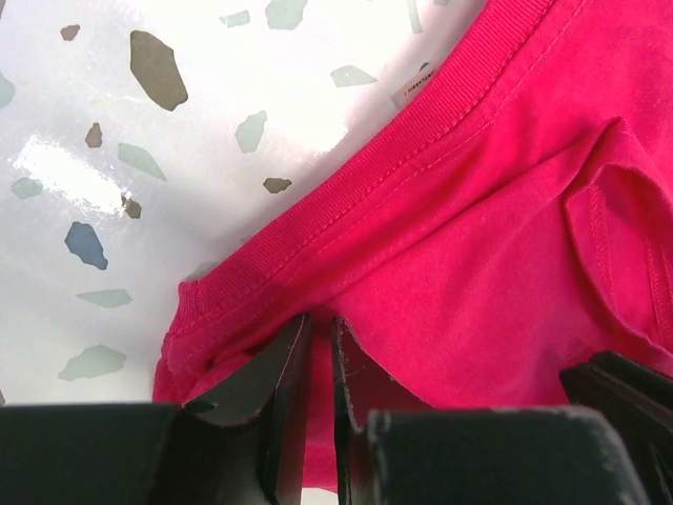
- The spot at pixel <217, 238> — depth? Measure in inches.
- 5.3 inches or so.
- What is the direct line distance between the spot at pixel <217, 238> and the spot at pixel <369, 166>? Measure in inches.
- Looks like 2.1 inches.
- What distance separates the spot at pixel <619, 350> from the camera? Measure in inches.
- The camera is 7.4 inches from the spot at pixel <619, 350>.
